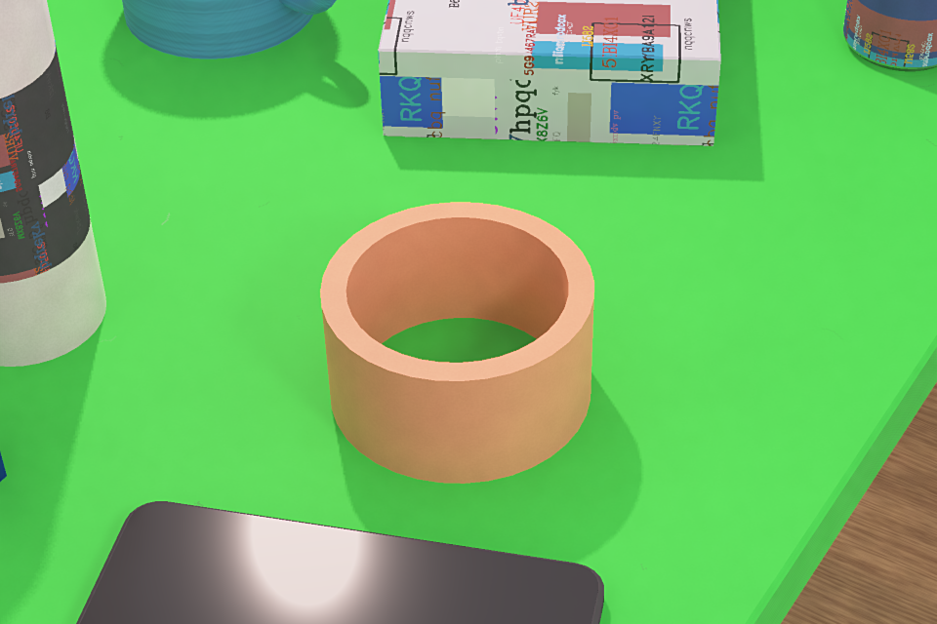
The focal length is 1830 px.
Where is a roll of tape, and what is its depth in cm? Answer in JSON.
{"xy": [467, 399], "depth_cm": 59.6}
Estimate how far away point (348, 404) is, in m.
0.624
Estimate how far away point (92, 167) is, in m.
0.760
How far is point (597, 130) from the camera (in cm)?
76.1
